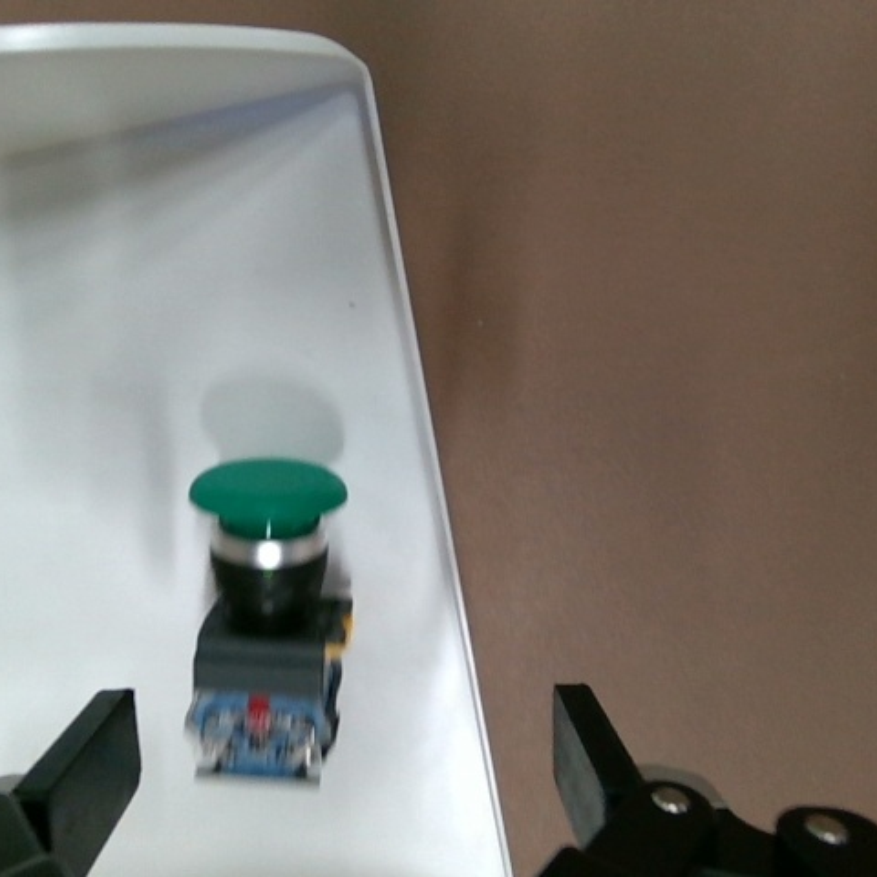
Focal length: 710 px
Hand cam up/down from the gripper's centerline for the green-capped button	up
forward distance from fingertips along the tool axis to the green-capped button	2.5 centimetres
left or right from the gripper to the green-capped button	left
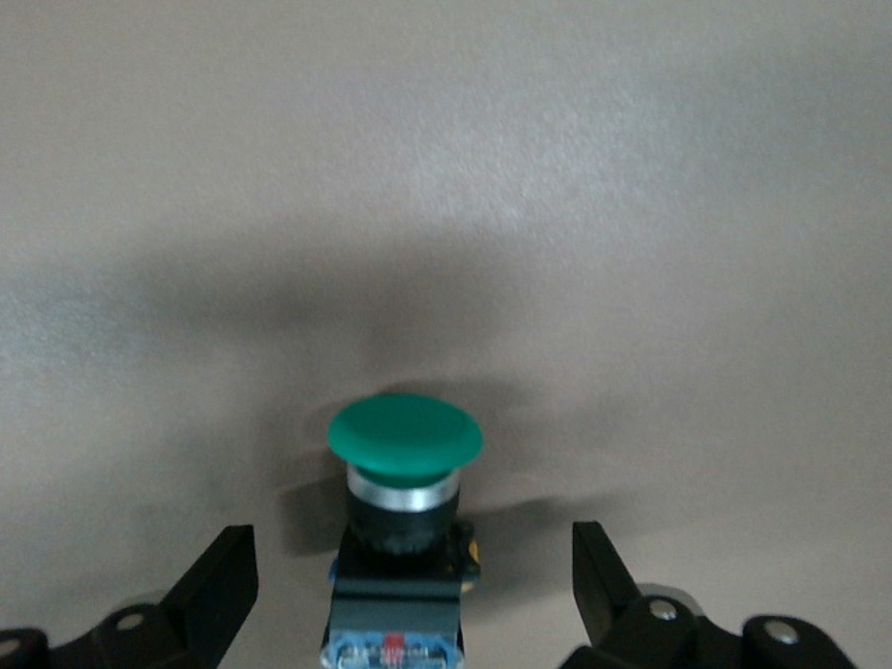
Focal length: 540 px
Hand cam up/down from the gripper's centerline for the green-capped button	up
